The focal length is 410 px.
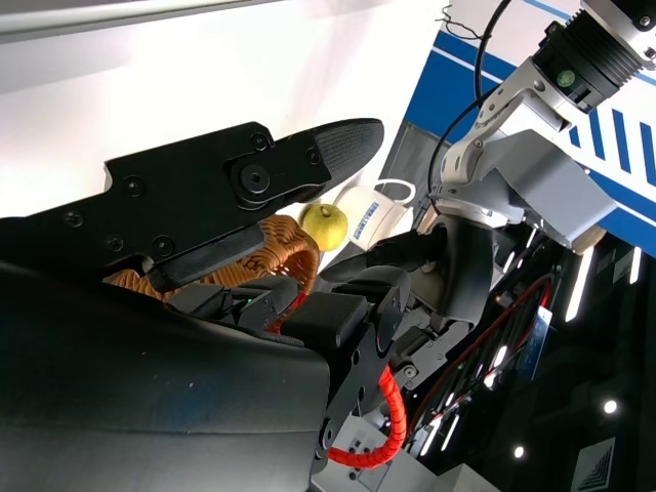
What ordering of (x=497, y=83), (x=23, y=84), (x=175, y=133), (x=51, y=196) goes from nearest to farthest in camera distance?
(x=23, y=84) → (x=51, y=196) → (x=175, y=133) → (x=497, y=83)

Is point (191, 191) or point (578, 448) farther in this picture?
point (578, 448)

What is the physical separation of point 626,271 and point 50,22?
16.482 ft

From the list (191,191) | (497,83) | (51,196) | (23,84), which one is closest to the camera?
(191,191)

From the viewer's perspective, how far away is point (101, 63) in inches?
7.56

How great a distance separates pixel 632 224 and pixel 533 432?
330.3 cm

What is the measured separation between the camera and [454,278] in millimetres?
303

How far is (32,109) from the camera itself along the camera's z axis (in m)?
0.177

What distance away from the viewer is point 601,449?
2.929m

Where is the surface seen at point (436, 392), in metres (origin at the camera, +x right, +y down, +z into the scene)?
(1.339, 1.825, 5.124)

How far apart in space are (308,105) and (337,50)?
57 mm

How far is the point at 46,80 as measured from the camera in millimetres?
175

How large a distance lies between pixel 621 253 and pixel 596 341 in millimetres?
1197

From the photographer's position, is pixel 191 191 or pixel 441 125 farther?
pixel 441 125

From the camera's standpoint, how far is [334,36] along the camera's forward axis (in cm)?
36.3

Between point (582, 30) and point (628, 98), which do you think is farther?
point (628, 98)

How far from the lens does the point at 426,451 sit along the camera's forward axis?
4572 mm

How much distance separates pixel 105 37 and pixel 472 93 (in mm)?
1083

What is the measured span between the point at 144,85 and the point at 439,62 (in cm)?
105.5

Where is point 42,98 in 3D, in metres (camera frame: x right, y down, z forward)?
(-0.128, -0.067, 0.178)

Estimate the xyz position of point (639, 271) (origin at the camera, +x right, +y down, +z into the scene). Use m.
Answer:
(3.018, 0.220, 3.909)

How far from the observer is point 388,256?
1.046ft

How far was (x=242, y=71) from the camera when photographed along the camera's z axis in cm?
28.4
